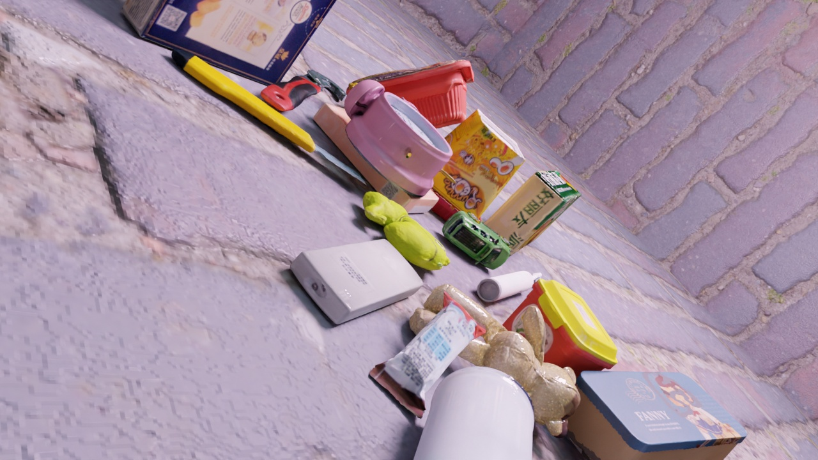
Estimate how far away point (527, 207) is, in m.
0.889
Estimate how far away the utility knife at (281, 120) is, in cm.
56.5
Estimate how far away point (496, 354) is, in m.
0.444
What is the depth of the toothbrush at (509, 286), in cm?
72.1
